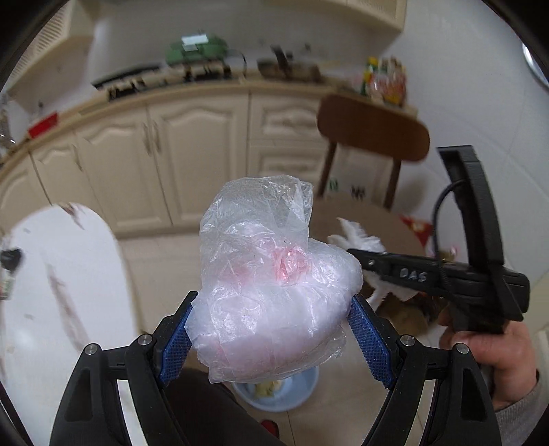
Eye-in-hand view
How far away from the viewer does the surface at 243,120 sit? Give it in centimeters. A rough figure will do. 83 centimeters
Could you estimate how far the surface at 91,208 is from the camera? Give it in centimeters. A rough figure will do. 93 centimeters
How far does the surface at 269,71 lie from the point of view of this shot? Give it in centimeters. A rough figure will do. 88 centimeters
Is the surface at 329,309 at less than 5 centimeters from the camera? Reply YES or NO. NO
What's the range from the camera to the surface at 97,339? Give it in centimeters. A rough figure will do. 11 centimeters
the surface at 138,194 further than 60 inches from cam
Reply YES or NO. NO
